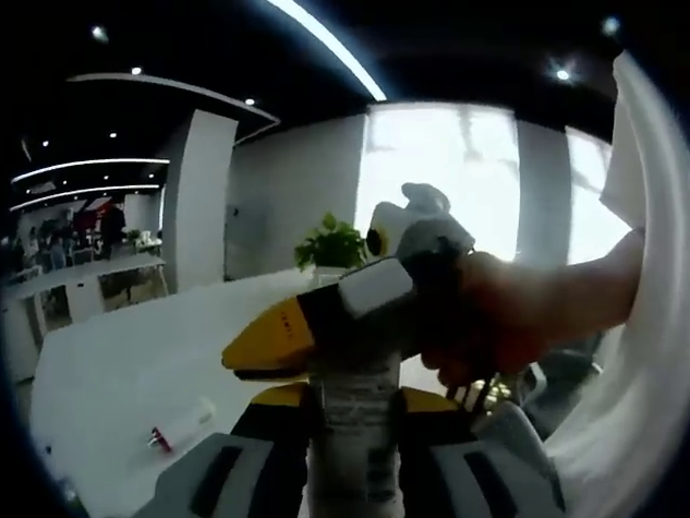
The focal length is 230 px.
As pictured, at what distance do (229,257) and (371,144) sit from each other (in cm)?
261.0

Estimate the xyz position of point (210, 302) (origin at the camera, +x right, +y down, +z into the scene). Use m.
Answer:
(-0.570, 0.169, 0.848)

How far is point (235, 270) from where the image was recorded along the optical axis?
3268 mm

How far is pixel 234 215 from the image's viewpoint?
323.7 centimetres

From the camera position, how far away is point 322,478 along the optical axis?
0.233 ft

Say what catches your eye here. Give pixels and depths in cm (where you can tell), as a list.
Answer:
- small tube [182,425]: 22.5 cm
- pale bottle [352,418]: 8.5 cm
- table [128,358]

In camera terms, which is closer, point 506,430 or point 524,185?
point 506,430

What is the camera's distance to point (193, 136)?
6.425 feet

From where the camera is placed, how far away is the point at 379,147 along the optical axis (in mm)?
2348

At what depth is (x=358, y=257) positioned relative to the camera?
3.425 ft

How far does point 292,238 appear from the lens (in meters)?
2.824

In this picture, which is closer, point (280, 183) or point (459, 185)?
point (459, 185)

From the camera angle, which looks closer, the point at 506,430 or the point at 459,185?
the point at 506,430

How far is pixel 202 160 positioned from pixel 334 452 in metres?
2.943

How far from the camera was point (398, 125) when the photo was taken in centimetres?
223.8

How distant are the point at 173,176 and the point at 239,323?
2490mm

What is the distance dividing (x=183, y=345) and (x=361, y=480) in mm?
649

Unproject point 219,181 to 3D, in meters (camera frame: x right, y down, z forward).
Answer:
(-1.531, -0.980, 2.424)
